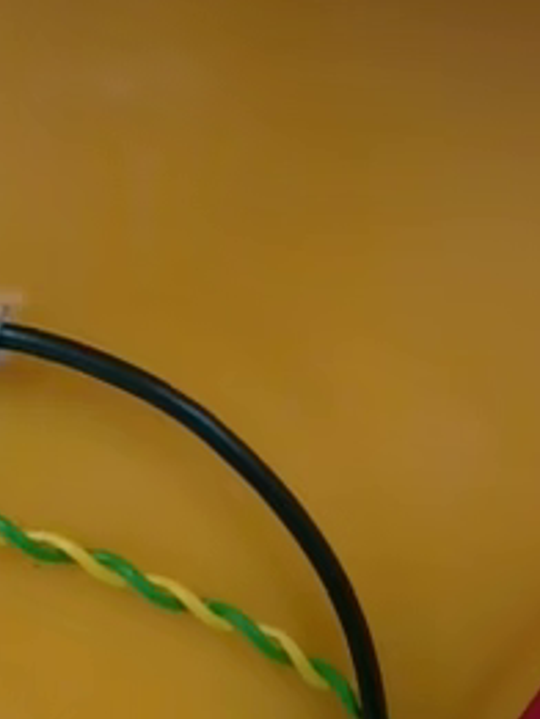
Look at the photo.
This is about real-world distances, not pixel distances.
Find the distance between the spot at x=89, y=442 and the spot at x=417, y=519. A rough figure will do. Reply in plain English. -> About 1 in apart.
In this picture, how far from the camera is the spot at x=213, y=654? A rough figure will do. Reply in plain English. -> Maybe 3 in.
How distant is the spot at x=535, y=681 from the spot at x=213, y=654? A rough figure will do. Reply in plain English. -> 1 in or so.
